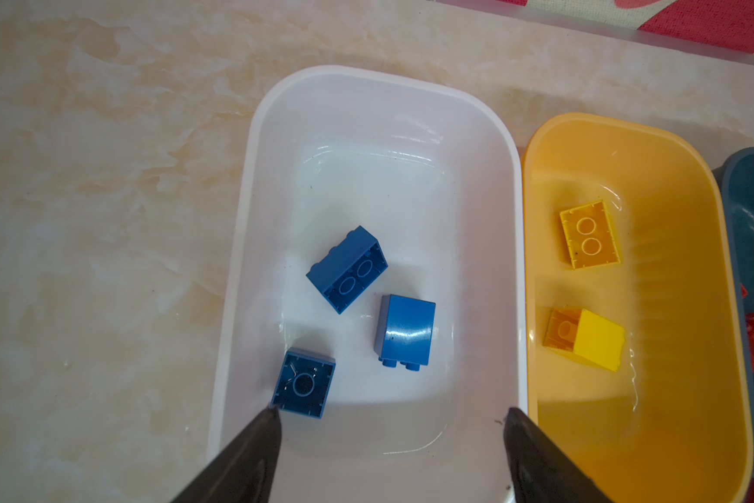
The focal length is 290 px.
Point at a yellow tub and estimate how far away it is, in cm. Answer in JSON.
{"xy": [651, 426], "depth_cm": 23.8}
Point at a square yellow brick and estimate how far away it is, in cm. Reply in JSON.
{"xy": [587, 226], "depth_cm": 24.0}
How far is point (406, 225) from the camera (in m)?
0.233
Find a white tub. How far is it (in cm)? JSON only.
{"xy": [385, 153], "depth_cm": 23.4}
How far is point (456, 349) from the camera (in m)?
0.224
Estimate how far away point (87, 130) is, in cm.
20.2
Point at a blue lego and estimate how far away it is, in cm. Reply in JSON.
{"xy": [405, 319], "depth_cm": 19.1}
